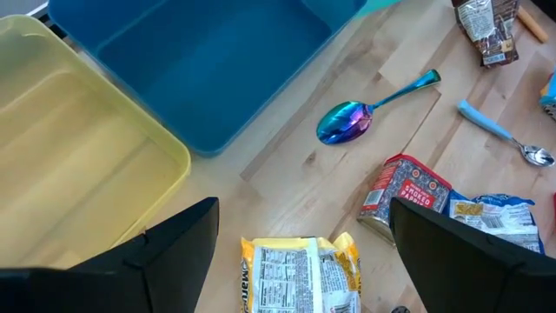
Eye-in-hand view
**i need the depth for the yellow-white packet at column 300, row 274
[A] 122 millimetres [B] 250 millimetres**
B

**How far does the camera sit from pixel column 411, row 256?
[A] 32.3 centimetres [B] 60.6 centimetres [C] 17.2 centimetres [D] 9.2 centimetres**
D

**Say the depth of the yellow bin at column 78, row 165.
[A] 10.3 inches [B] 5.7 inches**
A

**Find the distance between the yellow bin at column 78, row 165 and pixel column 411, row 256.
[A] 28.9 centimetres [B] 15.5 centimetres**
A

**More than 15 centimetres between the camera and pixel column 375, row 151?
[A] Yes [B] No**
A

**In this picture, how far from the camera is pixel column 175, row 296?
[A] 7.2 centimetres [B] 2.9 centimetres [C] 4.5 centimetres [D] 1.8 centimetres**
A

